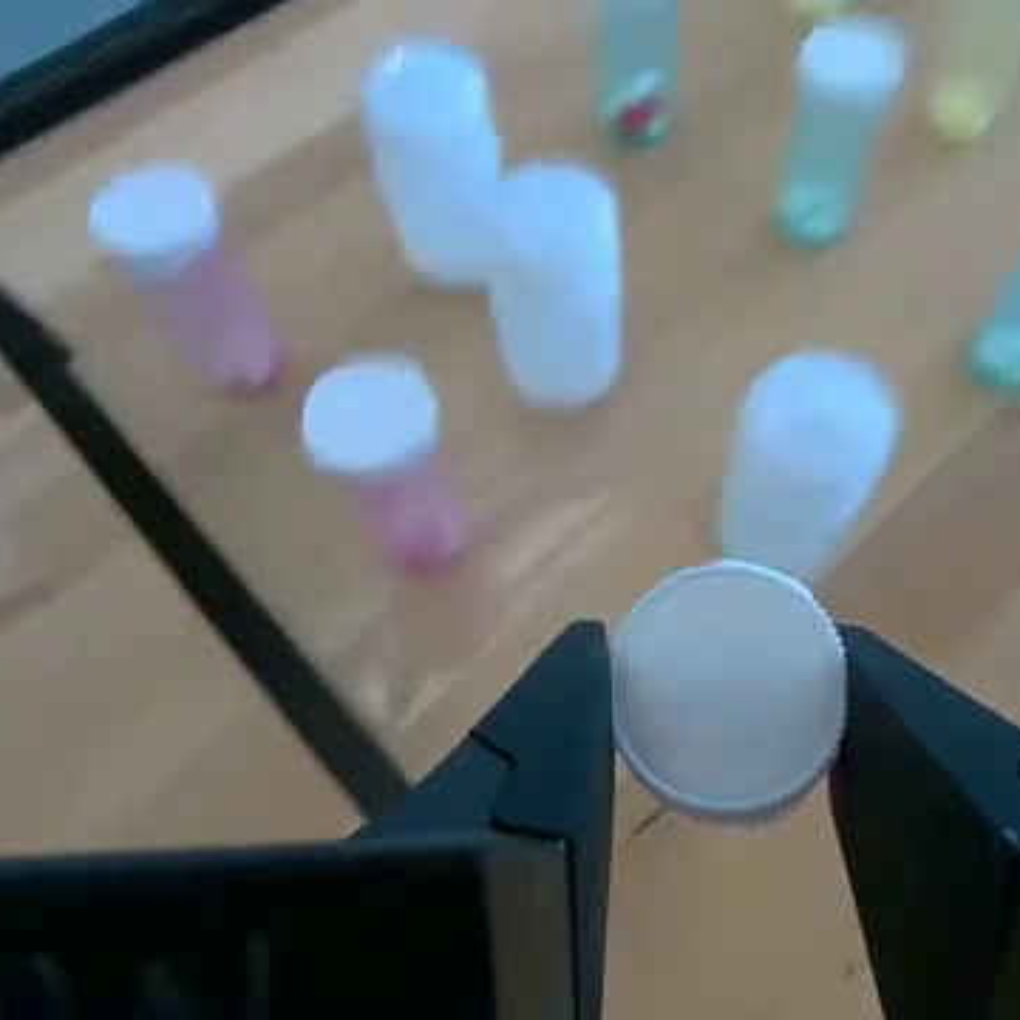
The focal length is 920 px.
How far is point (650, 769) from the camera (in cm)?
9.6
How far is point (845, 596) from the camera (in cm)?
39.3
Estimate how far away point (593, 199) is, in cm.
21.3
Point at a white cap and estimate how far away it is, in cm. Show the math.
Position in the image: (723, 689)
Endpoints: (728, 559), (728, 823)
Size in pixels = 823 - 559 = 264 px
Physical size ≈ 2.8 cm
Depth = focal length * physical size / size in pixels = 920 * 2.8 / 264 = 9.8 cm
